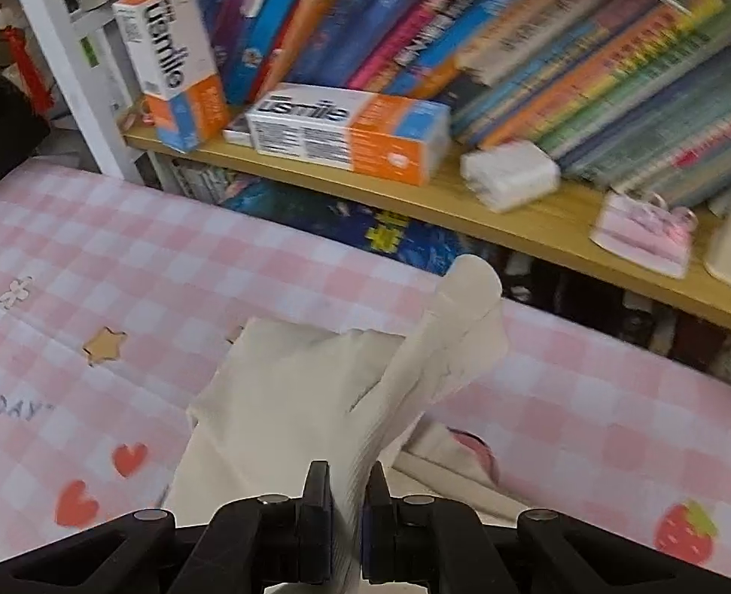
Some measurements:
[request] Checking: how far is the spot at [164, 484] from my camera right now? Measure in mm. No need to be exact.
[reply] 309 mm or so.
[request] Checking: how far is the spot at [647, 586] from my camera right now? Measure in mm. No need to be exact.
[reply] 59 mm or so.
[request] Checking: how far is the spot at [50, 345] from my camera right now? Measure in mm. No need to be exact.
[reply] 392 mm or so.
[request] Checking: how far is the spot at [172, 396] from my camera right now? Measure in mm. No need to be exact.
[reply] 350 mm or so.
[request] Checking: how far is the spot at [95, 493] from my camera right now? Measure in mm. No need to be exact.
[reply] 307 mm or so.
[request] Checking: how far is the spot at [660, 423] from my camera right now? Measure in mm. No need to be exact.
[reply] 299 mm or so.
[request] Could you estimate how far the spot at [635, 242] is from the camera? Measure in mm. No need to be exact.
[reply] Around 342 mm.
